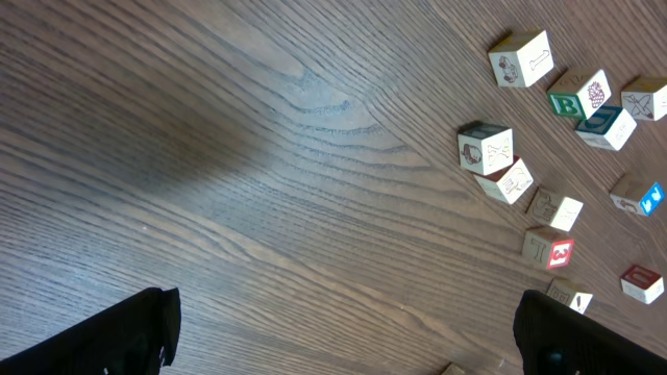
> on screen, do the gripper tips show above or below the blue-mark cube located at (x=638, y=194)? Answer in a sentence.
In the camera image, the gripper tips are below the blue-mark cube located at (x=638, y=194).
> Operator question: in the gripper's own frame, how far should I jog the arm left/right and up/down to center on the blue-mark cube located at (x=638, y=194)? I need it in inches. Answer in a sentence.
It's 12.9 inches right and 3.6 inches down in the gripper's frame.
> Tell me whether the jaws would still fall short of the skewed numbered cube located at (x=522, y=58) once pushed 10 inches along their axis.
No
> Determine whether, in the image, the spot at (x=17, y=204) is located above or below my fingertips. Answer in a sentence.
In the image, the spot at (x=17, y=204) is above the fingertips.
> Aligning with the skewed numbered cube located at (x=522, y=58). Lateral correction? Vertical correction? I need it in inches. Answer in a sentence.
Centering the claw on the skewed numbered cube located at (x=522, y=58) means moving it 5.4 inches right and 1.9 inches up.
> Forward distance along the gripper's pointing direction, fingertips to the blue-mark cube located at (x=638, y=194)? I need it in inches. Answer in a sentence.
The axial distance from the jaws to the blue-mark cube located at (x=638, y=194) is 9.9 inches.
